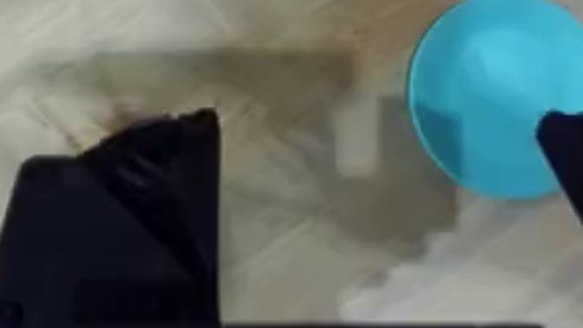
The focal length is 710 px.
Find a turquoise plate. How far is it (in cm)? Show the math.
Position in the image: (509, 65)
Endpoints: (448, 173), (562, 8)
Span in the image = sqrt((562 - 448)^2 + (173 - 8)^2) = 201 px
True span ≈ 11.4 cm
Depth = focal length * true span / span in the image = 710 * 11.4 / 201 = 40.3 cm
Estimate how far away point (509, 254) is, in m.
0.394
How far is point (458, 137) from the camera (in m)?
0.392
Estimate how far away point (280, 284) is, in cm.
38.5
